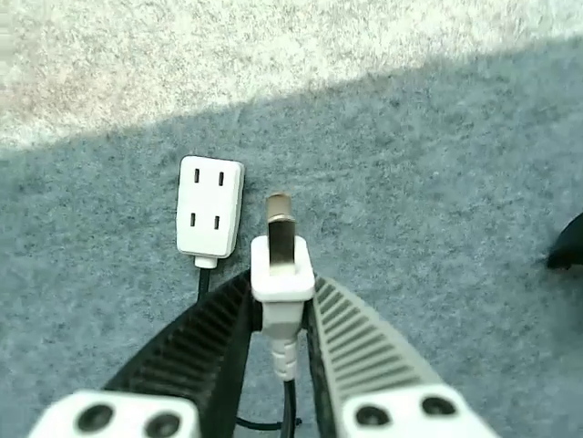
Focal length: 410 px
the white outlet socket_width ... 1.2 inches.
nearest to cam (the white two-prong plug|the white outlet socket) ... The white two-prong plug.
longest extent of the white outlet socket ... 2.3 inches.
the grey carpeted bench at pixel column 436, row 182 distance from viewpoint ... 9.2 inches.
